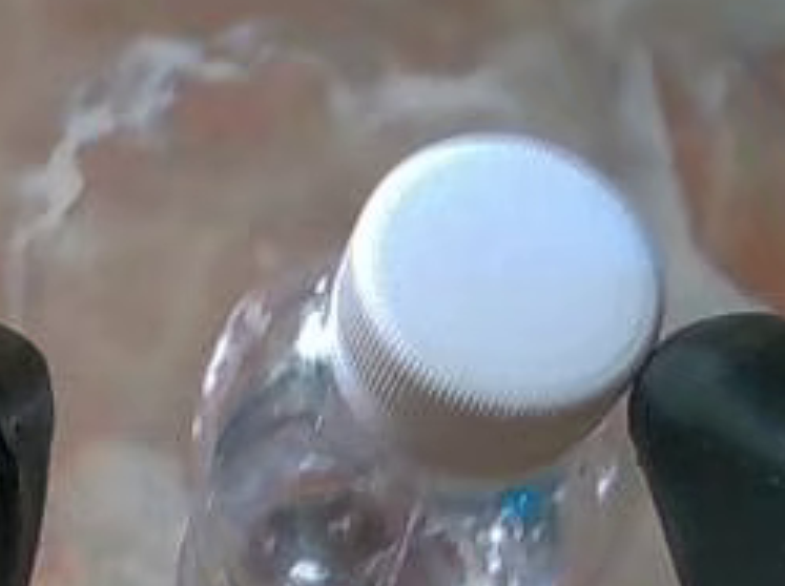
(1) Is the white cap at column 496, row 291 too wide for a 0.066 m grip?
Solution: No
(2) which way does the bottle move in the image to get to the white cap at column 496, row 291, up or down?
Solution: up
